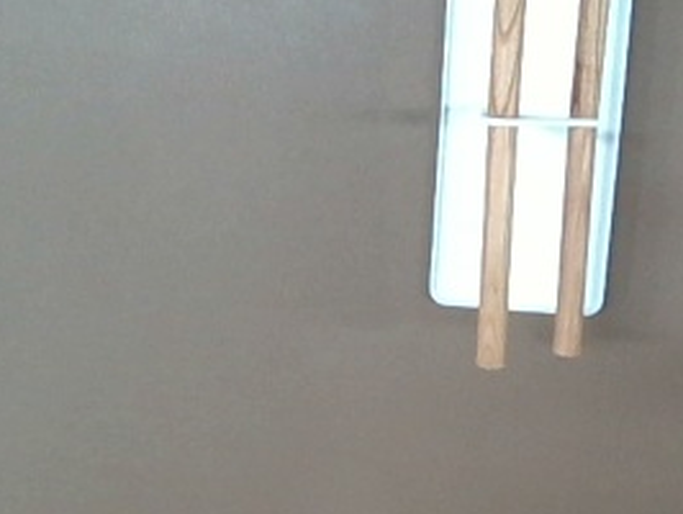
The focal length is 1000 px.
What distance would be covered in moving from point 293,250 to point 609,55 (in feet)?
0.735

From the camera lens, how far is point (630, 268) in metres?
0.593

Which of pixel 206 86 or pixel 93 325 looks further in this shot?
pixel 93 325

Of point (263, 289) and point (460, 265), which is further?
point (263, 289)

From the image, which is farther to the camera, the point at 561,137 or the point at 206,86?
the point at 206,86

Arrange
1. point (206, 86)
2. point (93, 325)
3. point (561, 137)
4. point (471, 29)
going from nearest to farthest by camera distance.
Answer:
point (561, 137) → point (471, 29) → point (206, 86) → point (93, 325)

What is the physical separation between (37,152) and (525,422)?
345 mm

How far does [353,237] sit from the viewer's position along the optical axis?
61.9 cm

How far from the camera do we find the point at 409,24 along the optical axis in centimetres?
58.9

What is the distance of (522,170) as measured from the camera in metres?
0.540

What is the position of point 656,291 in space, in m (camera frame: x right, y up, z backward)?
(0.193, -0.021, -0.593)

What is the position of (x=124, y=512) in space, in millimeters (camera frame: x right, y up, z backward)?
(-142, -170, -680)

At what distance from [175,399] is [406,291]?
167mm

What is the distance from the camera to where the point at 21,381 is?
67.4 centimetres

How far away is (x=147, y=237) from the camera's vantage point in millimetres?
642

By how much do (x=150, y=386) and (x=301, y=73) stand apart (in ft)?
0.732

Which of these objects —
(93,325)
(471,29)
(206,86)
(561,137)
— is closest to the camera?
(561,137)

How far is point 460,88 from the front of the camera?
1.910 feet

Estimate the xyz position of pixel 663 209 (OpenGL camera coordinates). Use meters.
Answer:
(0.195, 0.029, -0.583)

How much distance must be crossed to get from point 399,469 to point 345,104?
234 mm

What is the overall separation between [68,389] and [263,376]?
0.421 ft

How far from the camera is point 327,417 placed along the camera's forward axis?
25.37 inches

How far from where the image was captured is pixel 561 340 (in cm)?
52.3
